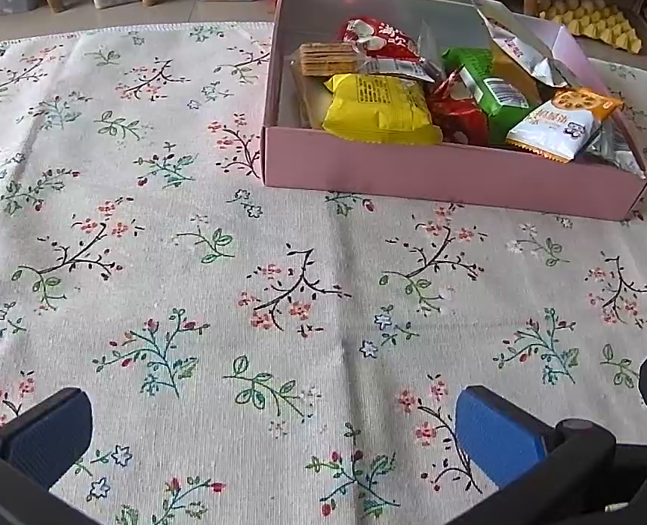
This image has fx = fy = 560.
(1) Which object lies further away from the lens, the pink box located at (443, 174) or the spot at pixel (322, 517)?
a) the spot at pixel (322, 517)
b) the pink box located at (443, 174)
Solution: b) the pink box located at (443, 174)
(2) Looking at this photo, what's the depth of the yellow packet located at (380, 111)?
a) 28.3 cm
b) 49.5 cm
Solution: a) 28.3 cm
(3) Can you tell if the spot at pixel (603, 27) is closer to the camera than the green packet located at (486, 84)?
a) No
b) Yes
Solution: a) No
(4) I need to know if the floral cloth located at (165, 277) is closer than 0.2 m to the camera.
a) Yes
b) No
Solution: b) No
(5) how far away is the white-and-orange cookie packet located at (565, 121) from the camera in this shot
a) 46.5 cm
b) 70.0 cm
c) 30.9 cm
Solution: c) 30.9 cm
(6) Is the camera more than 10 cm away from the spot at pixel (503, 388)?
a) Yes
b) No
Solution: a) Yes
